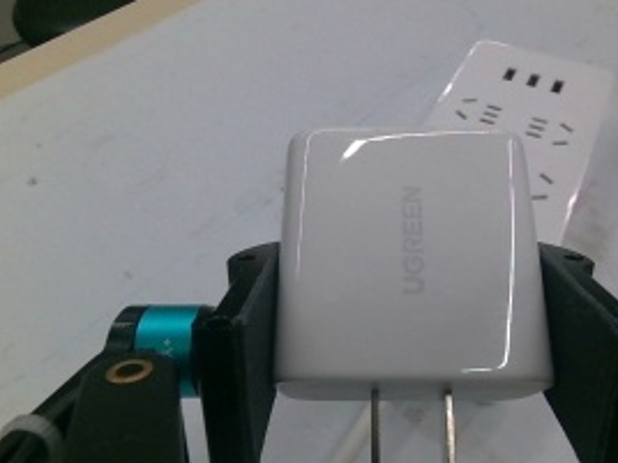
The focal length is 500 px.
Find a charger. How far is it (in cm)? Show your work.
Position in the image: (411, 316)
Edges: (280, 307), (543, 307)
Size in the image = 543 - 280 = 263 px
Physical size ≈ 4.2 cm
Distance from the camera = focal length · physical size / size in the image = 500 · 4.2 / 263 = 8.0 cm
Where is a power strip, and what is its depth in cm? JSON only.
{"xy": [533, 95], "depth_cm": 28.1}
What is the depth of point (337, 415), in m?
0.208
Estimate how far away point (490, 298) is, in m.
0.078
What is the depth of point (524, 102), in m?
0.277
